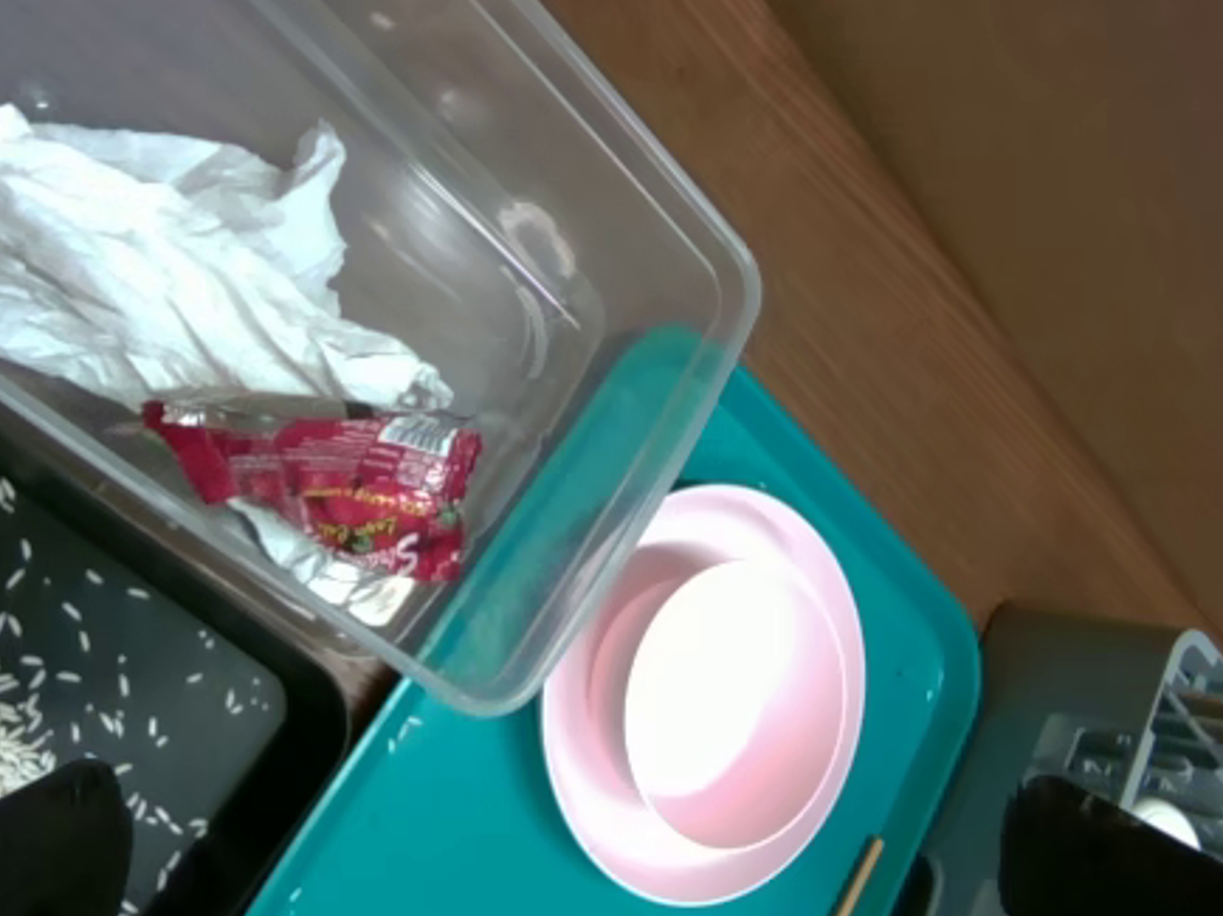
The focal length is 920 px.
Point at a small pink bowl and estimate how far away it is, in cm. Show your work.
Location: (739, 683)
Endpoints: (708, 846), (764, 564)
Apparent size = sqrt((764 - 708)^2 + (846 - 564)^2) = 288 px
True size: about 13.1 cm
Depth = focal length * true size / apparent size = 920 * 13.1 / 288 = 41.8 cm
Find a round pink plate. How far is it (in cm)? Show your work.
Location: (719, 525)
Endpoints: (606, 872), (821, 541)
Apparent size = sqrt((821 - 606)^2 + (872 - 541)^2) = 395 px
True size: about 18.3 cm
Depth = focal length * true size / apparent size = 920 * 18.3 / 395 = 42.6 cm
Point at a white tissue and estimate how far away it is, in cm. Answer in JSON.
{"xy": [145, 249], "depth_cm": 27.0}
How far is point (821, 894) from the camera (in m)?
0.468
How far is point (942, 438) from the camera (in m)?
0.536
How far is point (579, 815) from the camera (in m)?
0.380
